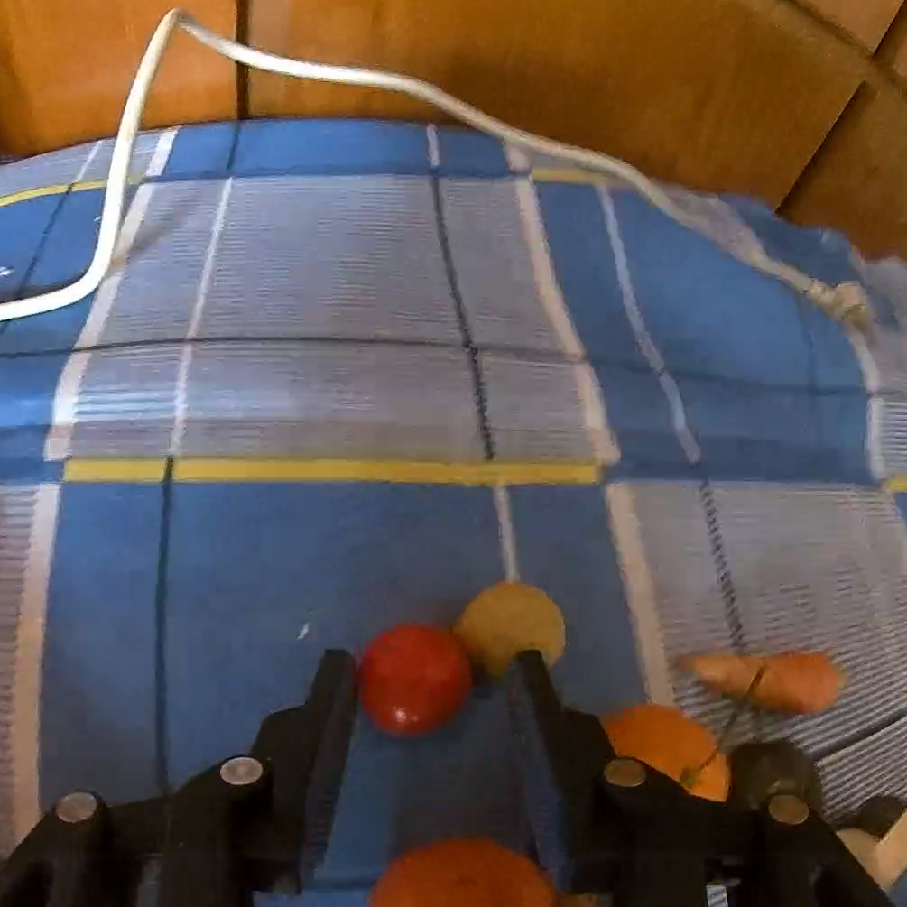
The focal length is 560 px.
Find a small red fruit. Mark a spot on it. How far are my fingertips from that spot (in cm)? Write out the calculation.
Where the fingertips would meet: at (427, 664), depth ~ 13.1 cm
Small red fruit: at (415, 679), depth ~ 11.8 cm
Ahead = object depth - fingertip depth = 11.8 - 13.1 = -1.3 cm
Right of the fingertips ~ -0.3 cm
Down from the fingertips ~ 0.0 cm
Distance = sqrt(ahead**2 + right**2 + down**2) = sqrt((-1.3)**2 + (-0.3)**2 + 0.0**2) = 1.3 cm
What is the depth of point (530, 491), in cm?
16.6
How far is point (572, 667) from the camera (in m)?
0.145
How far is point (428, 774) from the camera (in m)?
0.125
